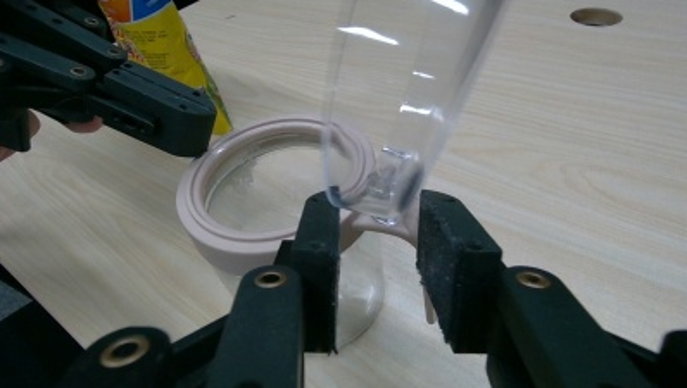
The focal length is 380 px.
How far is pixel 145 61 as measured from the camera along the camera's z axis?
0.291 m

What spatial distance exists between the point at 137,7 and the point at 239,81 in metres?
0.142

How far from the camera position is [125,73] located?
142mm

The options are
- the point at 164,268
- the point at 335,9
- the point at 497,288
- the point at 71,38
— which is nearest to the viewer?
the point at 497,288

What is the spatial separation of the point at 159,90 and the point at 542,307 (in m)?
0.145

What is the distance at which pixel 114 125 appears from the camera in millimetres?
144

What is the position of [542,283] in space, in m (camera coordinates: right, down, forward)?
(0.037, 0.017, 0.069)

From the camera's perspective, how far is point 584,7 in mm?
422

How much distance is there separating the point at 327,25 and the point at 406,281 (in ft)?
1.223

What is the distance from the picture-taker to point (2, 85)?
12.7 centimetres

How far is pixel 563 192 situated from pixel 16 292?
368 mm

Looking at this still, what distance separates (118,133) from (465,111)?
1.048ft

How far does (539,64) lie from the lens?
1.148 feet

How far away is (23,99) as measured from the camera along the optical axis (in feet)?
0.435

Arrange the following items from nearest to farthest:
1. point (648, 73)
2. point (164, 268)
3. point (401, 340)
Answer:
point (401, 340)
point (164, 268)
point (648, 73)

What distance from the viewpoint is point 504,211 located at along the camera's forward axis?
0.777 feet

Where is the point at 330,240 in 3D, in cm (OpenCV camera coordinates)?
(-0.3, 1.0, 7.8)

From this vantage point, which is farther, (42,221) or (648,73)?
(648,73)

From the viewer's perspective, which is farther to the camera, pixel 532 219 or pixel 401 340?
pixel 532 219

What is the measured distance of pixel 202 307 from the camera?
0.216 metres

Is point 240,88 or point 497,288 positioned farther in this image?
point 240,88

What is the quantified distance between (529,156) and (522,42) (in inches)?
7.15

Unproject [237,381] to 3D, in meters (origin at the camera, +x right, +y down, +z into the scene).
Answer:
(-0.013, 0.024, 0.047)
